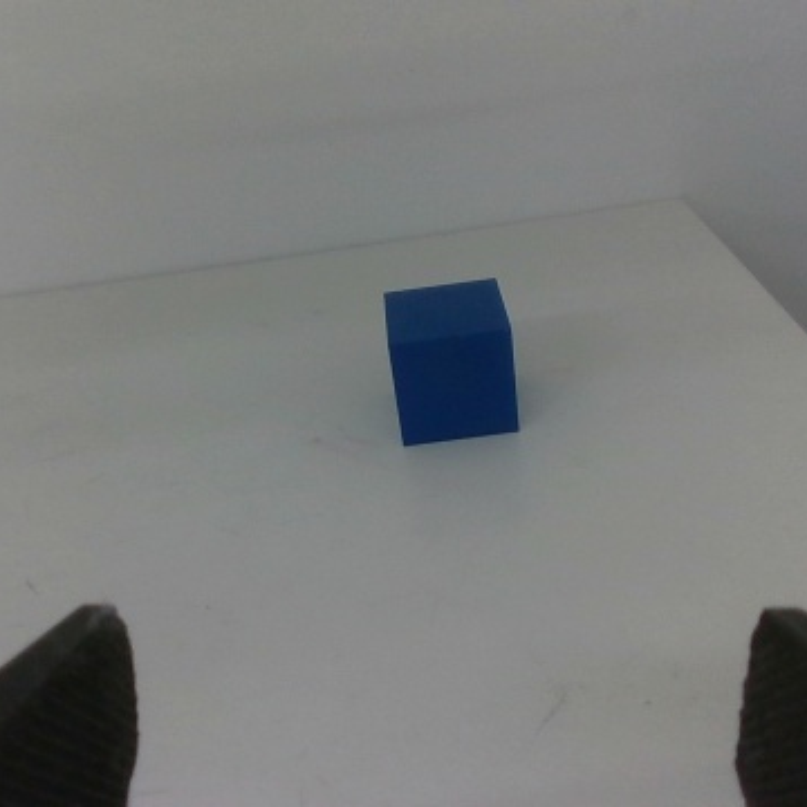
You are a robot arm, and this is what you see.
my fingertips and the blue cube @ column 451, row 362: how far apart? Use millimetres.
300 mm.
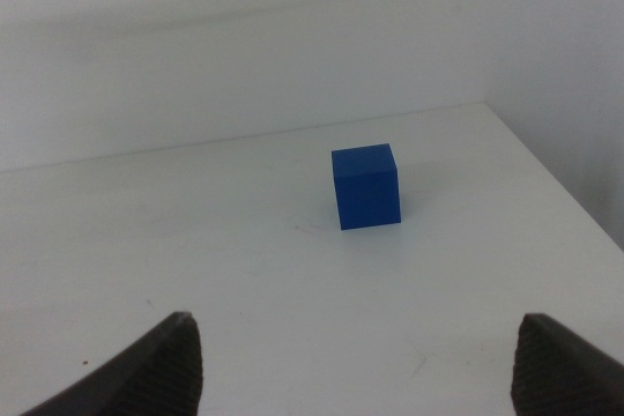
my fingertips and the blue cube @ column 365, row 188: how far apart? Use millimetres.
300 mm.
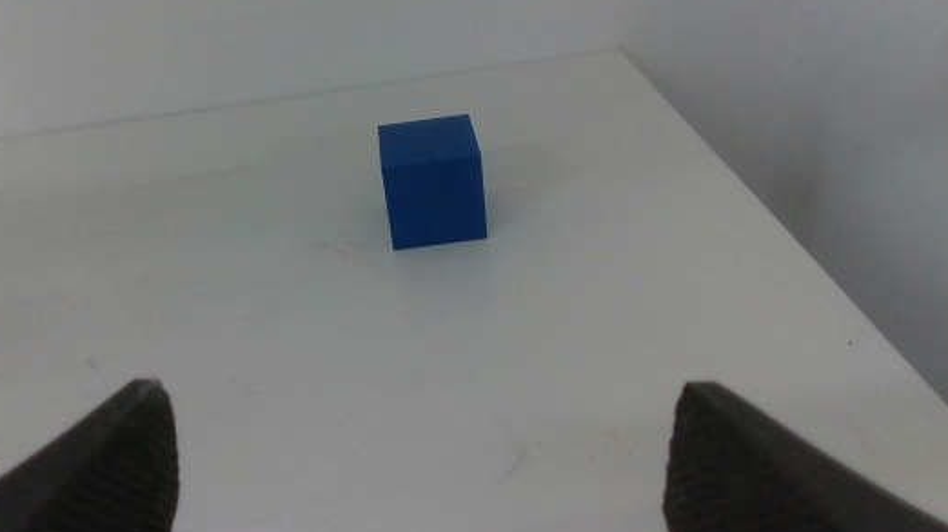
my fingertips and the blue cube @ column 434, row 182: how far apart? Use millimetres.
300 mm.
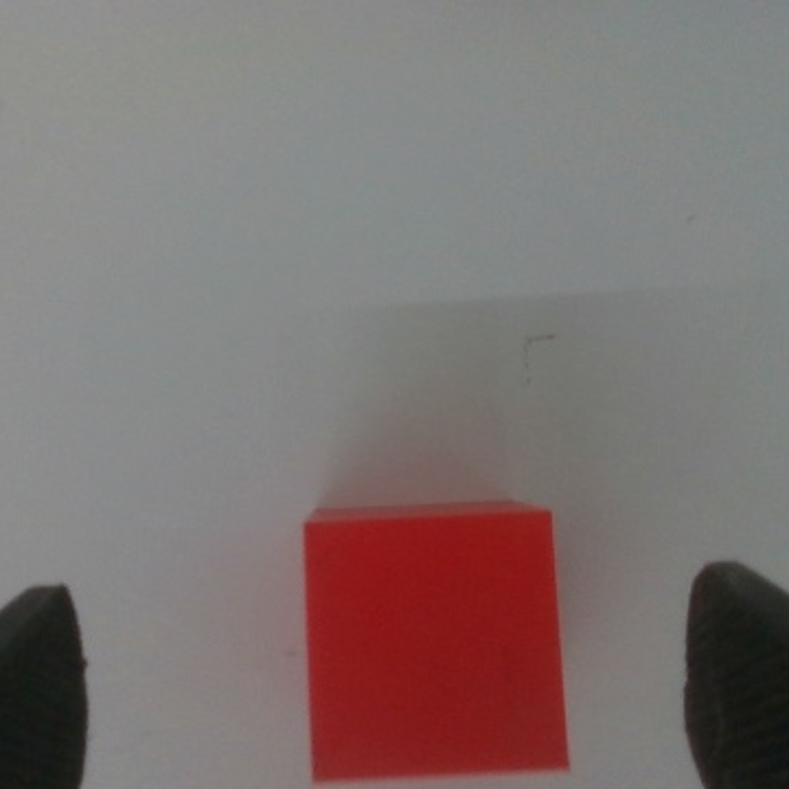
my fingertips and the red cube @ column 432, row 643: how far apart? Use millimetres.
74 mm.
